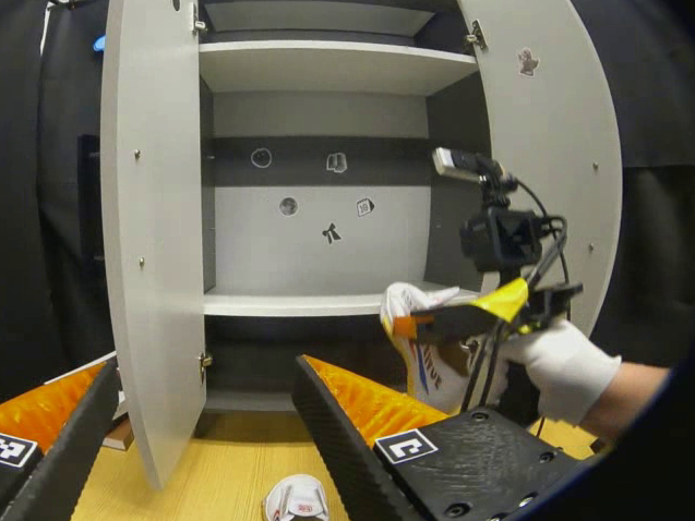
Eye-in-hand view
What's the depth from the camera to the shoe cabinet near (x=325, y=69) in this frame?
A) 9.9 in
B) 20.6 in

B) 20.6 in

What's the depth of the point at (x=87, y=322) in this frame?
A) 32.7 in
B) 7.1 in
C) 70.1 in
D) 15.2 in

A) 32.7 in

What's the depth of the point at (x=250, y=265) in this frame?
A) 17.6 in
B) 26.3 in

B) 26.3 in

